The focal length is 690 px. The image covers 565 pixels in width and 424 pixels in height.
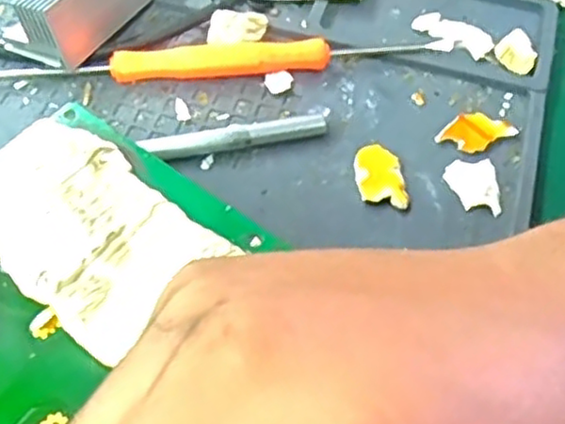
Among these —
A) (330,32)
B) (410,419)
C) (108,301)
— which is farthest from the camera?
(330,32)

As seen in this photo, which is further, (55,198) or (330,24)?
(330,24)

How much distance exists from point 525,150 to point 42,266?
16.4 cm

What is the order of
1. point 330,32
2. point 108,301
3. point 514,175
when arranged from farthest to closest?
point 330,32, point 514,175, point 108,301

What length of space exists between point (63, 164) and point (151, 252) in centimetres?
3.6

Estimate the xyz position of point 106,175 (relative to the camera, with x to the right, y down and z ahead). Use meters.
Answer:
(-0.046, -0.009, 0.179)

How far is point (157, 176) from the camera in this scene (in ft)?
0.593

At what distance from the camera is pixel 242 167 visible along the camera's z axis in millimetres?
234

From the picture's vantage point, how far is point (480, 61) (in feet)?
0.859

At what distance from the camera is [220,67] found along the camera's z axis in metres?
0.249

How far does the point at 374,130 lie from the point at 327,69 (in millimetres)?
31

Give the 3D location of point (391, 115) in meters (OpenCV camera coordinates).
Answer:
(0.039, -0.034, 0.248)

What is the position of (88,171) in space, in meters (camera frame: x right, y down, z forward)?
(-0.051, -0.011, 0.179)

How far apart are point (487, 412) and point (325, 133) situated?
16.8 cm

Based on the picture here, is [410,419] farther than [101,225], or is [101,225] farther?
[101,225]

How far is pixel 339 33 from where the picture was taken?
10.44 inches

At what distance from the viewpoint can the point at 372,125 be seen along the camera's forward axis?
0.802 feet

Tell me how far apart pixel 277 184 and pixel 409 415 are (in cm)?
16.1

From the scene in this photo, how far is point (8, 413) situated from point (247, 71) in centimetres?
14.6

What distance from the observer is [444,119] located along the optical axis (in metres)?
0.247

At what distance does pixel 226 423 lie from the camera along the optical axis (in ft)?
0.252

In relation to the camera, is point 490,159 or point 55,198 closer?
point 55,198

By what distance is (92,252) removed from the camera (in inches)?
6.54
